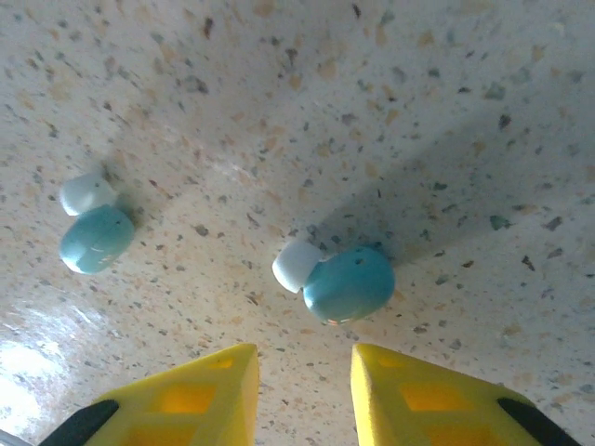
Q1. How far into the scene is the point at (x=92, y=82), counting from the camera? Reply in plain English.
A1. The camera sees the point at (x=92, y=82) at a depth of 3.3 inches.

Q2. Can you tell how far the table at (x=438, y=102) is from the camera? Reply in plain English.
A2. The image puts the table at (x=438, y=102) at a depth of 2.7 inches.

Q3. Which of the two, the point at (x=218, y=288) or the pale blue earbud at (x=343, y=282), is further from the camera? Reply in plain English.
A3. Of the point at (x=218, y=288) and the pale blue earbud at (x=343, y=282), the one farther from the camera is the point at (x=218, y=288).

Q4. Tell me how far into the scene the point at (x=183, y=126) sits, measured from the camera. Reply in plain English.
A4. The z-distance from the camera to the point at (x=183, y=126) is 3.3 inches.

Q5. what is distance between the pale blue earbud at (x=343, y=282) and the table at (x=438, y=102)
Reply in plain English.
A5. The estimated distance from the table at (x=438, y=102) to the pale blue earbud at (x=343, y=282) is 1.6 inches.

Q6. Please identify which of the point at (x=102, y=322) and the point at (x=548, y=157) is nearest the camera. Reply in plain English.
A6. Measured from the camera, the closer of the point at (x=102, y=322) and the point at (x=548, y=157) is the point at (x=548, y=157).

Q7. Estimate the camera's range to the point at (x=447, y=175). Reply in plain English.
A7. The camera depth at the point at (x=447, y=175) is 2.9 inches.

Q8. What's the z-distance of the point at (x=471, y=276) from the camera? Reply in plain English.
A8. From the lens, the point at (x=471, y=276) is about 3.3 inches away.

